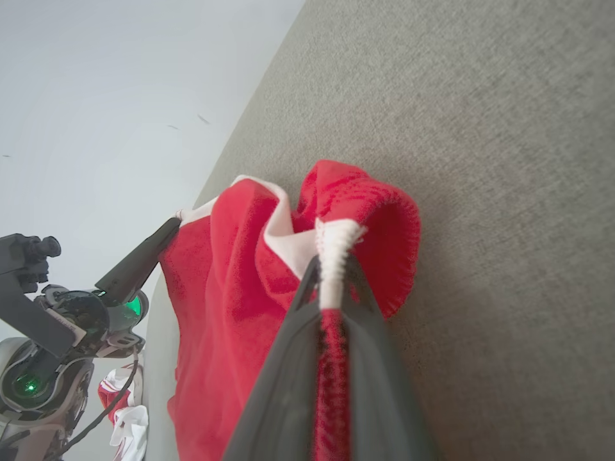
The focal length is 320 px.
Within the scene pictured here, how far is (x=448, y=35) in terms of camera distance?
0.385 ft

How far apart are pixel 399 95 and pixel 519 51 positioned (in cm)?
4.8

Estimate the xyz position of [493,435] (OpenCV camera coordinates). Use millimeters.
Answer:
(51, 57, 77)

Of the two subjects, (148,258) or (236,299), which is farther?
(148,258)

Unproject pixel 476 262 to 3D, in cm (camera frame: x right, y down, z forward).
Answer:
(5.1, 0.9, 8.9)

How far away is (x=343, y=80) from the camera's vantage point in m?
0.172

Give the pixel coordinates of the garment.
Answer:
[218,307]

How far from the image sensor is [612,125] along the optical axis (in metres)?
0.066

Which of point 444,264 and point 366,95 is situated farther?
point 366,95

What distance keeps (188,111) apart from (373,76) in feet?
1.269

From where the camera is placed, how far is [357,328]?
2.77 inches

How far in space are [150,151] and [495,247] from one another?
546 mm

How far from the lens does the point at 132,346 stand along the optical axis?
26.8 centimetres

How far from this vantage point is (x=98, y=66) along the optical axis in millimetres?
414

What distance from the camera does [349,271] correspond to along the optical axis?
0.290ft

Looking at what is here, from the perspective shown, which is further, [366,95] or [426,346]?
[366,95]

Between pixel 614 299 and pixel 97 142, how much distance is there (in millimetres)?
602

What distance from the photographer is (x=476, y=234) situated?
0.299 feet
